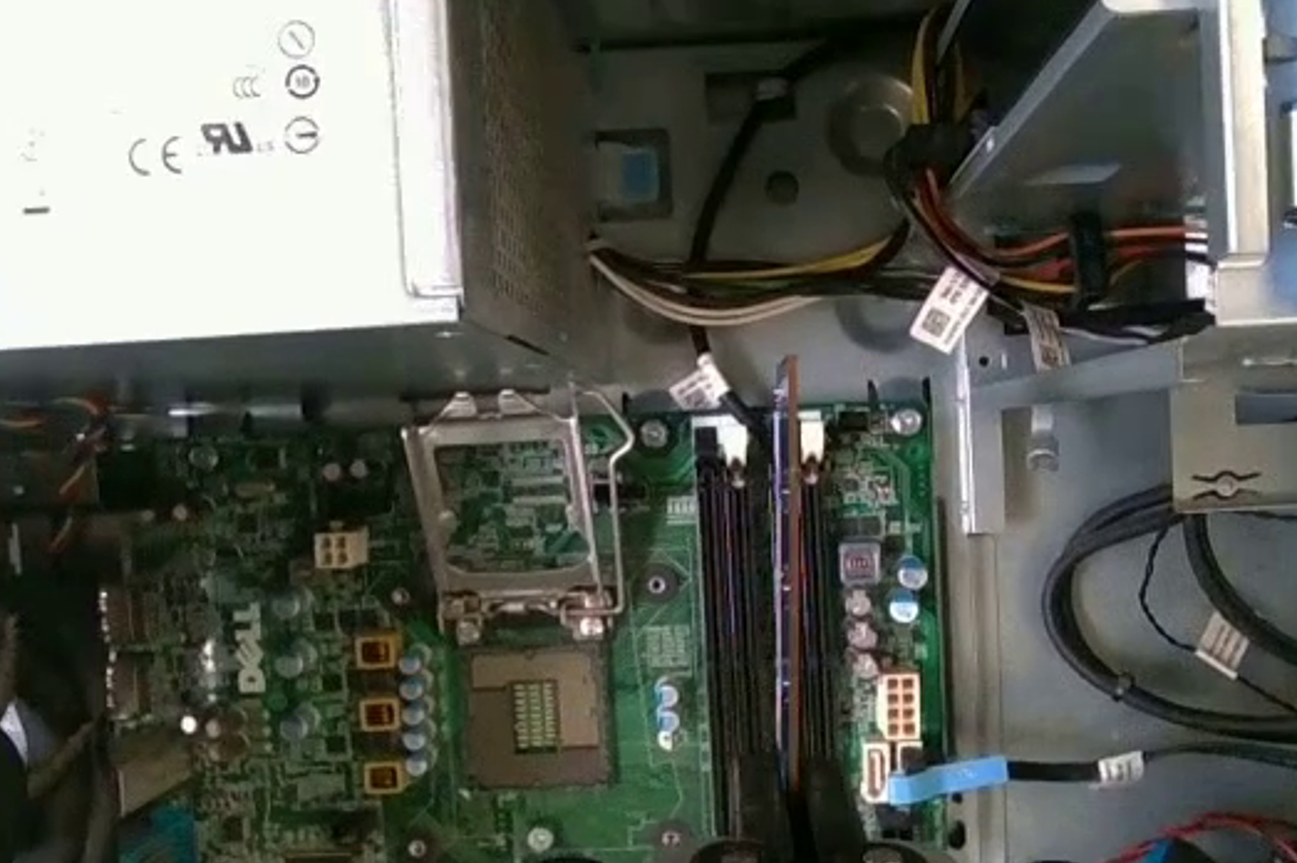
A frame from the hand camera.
<question>Give me the depth of the empty processor socket. Give it in cm. Format: JSON</question>
<answer>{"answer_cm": 28}</answer>
<question>How wide is the empty processor socket where the fingers would close on it? Give it in cm. Format: JSON</question>
<answer>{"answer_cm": 4}</answer>
